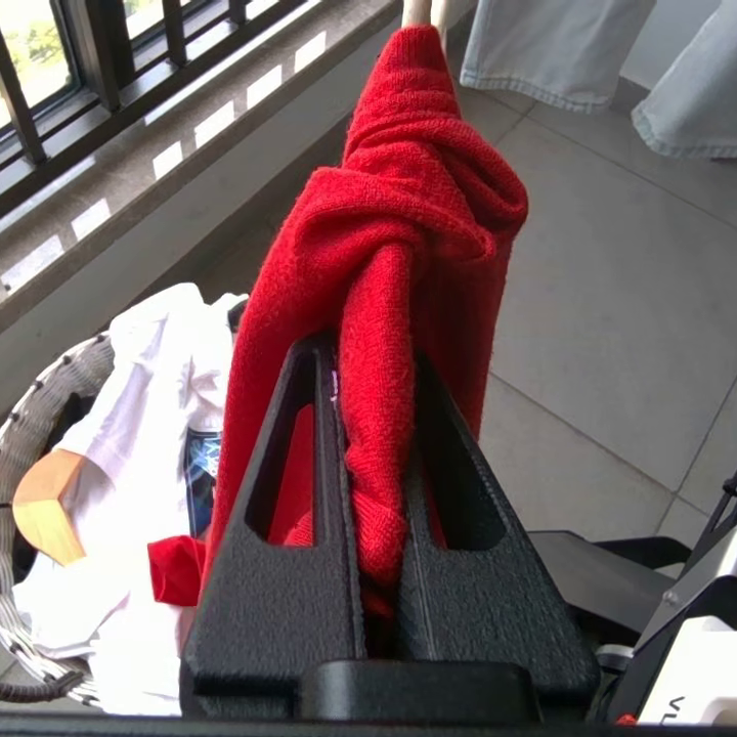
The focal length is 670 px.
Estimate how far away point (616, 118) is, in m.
1.44
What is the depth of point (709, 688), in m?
0.40
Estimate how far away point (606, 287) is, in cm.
121.5
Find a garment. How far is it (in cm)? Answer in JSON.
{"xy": [96, 620], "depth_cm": 58.4}
